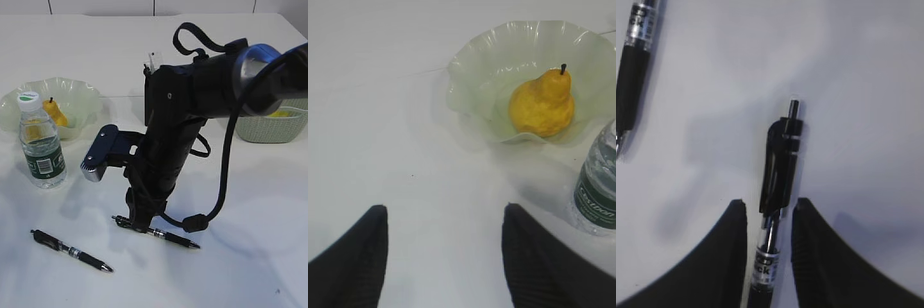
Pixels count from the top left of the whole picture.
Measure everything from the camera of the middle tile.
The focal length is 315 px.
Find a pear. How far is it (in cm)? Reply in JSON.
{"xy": [541, 103], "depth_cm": 34.7}
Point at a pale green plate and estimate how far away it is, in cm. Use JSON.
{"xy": [476, 71], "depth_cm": 44.7}
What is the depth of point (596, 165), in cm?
24.9
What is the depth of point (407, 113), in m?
0.46
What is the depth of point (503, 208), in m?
0.35
